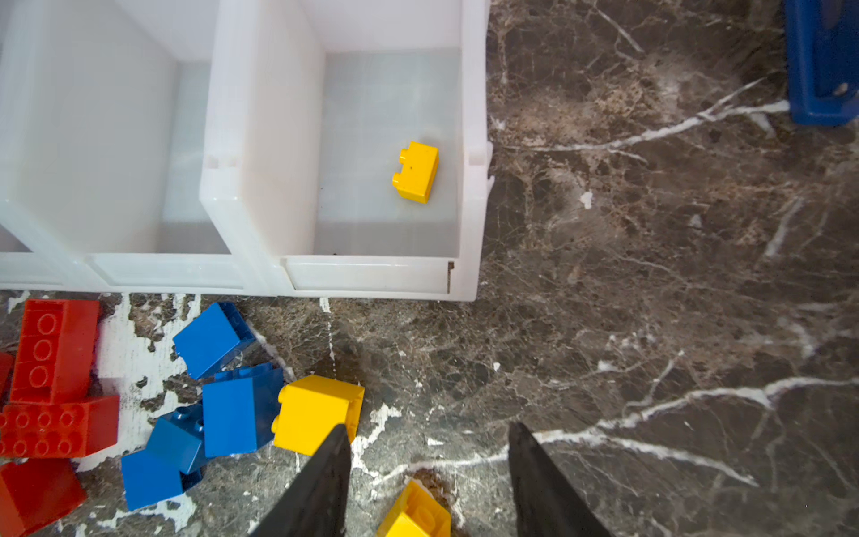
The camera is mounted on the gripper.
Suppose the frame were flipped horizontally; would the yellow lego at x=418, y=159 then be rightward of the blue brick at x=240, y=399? no
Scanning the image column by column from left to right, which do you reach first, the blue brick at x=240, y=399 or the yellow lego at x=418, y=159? the blue brick
